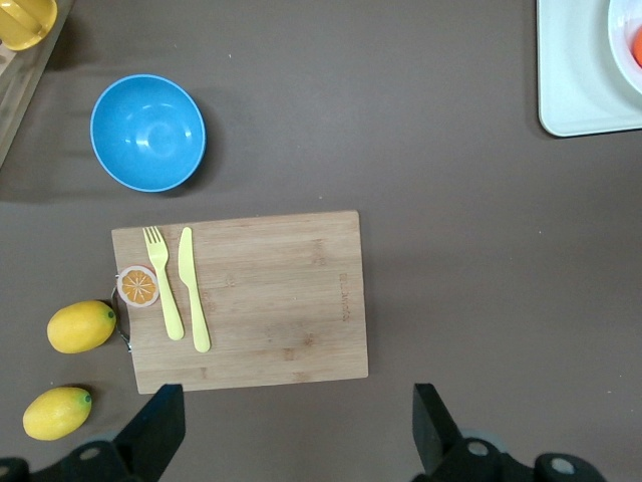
Q1. Does hugging the left side of the frame give more or less clearance from the orange located at x=136, y=285 than hugging the right side?
A1. less

Q2. Suppose the cutting board located at x=279, y=276 and the orange located at x=136, y=285 traded containers that were each made to measure. Which would end up not fitting, the cutting board located at x=279, y=276 or the orange located at x=136, y=285?
A2. the cutting board

Q3. If I'm setting the cutting board located at x=279, y=276 down, will it need more room than the orange located at x=136, y=285?
A3. yes

